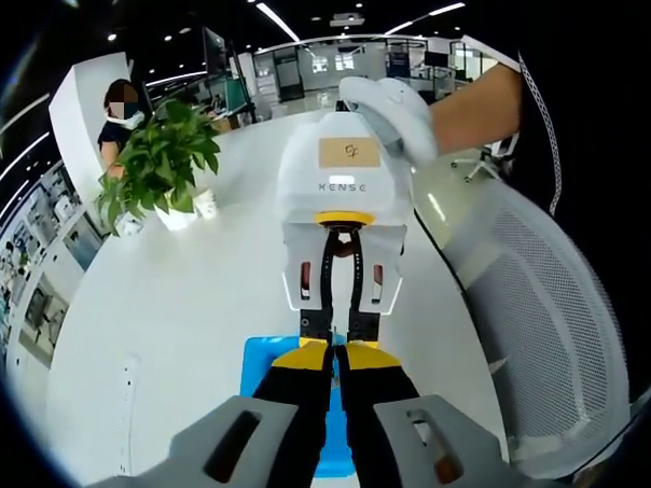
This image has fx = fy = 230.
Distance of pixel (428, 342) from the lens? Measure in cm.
About 26.2 cm from the camera.
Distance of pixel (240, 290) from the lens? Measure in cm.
About 37.7 cm from the camera.
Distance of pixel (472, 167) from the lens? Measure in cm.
About 199.0 cm from the camera.
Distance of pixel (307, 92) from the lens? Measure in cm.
About 464.7 cm from the camera.
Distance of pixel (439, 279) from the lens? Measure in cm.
About 32.9 cm from the camera.
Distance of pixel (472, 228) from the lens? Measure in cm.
About 32.1 cm from the camera.
